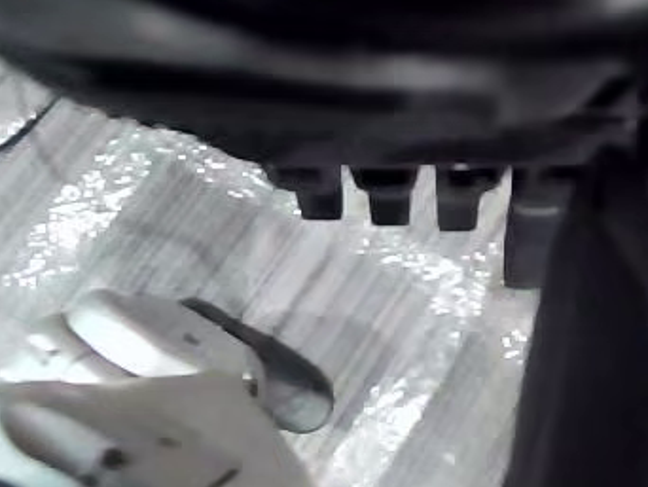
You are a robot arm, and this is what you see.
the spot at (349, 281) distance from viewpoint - 59.8 centimetres
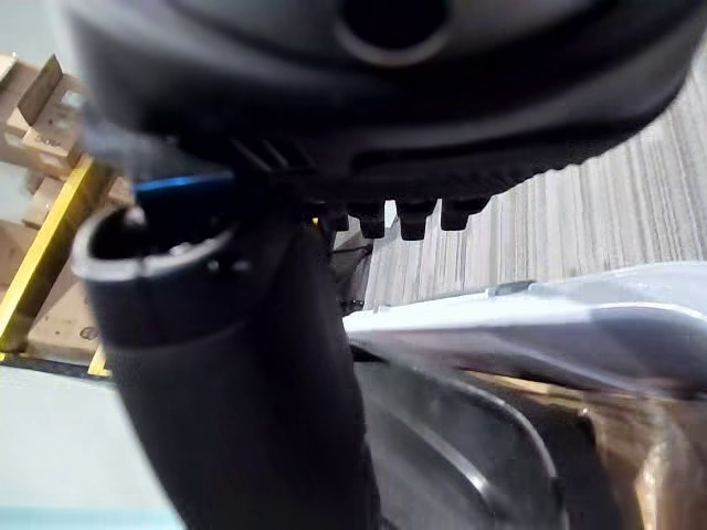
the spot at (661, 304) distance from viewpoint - 11.1 centimetres
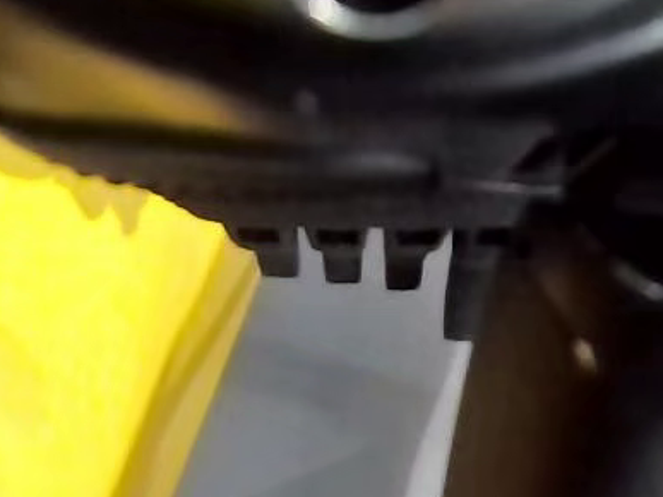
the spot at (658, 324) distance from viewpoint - 3.8 centimetres
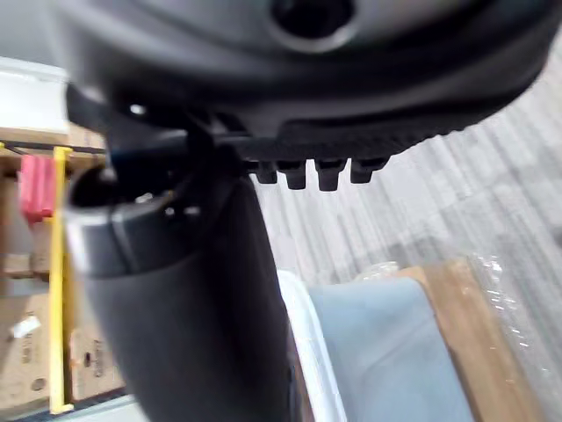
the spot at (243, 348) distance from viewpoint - 6.2 centimetres
